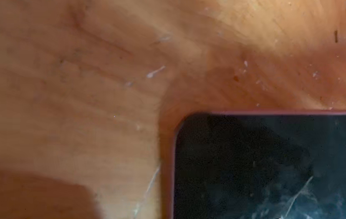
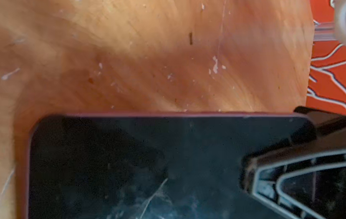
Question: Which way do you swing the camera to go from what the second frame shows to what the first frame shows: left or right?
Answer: left

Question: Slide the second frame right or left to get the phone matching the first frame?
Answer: right

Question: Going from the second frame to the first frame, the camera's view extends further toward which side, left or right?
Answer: left

